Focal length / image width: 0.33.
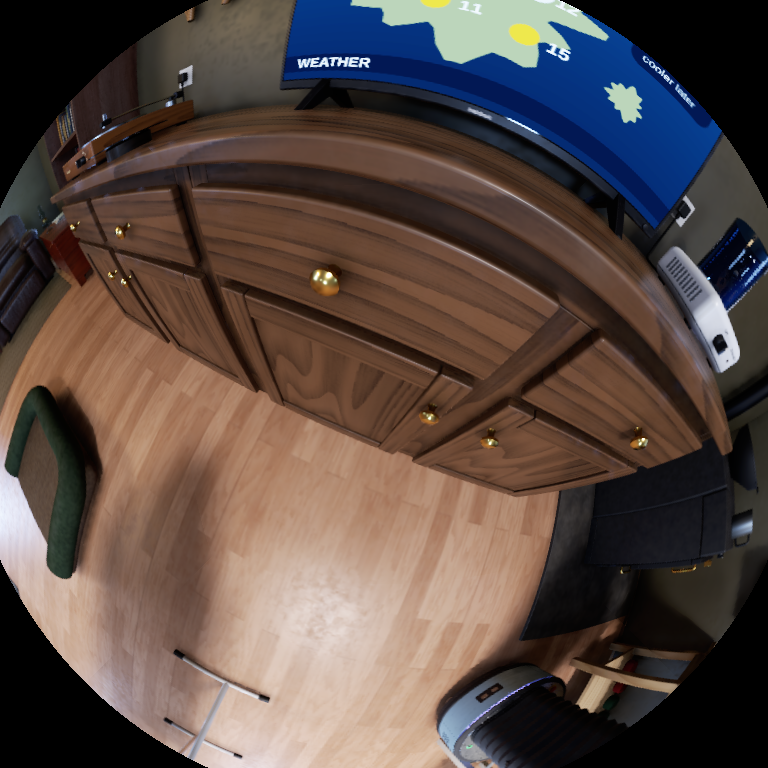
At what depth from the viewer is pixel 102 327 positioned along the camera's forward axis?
2.488ft

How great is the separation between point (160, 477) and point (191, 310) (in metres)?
0.642

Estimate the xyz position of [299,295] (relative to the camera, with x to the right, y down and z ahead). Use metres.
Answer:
(-0.100, -0.105, 0.279)

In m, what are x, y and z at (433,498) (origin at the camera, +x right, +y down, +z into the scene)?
(0.169, 0.390, 0.797)

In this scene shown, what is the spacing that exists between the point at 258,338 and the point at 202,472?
59.7 centimetres

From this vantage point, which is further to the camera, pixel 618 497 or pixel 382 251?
pixel 618 497

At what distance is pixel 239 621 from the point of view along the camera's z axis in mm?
468

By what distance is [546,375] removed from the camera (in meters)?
0.253

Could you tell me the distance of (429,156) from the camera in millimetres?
105

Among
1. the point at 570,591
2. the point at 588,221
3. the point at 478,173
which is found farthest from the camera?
the point at 570,591

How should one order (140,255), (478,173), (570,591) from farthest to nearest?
(570,591), (140,255), (478,173)

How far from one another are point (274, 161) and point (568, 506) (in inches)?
53.71

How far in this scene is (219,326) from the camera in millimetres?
425

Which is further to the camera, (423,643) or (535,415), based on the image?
(423,643)

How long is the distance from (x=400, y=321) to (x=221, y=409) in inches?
31.67

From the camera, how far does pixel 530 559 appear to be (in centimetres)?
73.4

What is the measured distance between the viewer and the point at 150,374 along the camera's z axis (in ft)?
2.469

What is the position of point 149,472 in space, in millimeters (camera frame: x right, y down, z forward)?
(-851, 321, 604)

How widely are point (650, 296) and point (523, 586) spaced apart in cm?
109.8

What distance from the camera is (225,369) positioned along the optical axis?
67.3cm

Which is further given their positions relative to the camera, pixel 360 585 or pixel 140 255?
pixel 360 585

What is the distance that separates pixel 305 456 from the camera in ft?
2.555

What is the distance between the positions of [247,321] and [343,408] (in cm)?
28.4
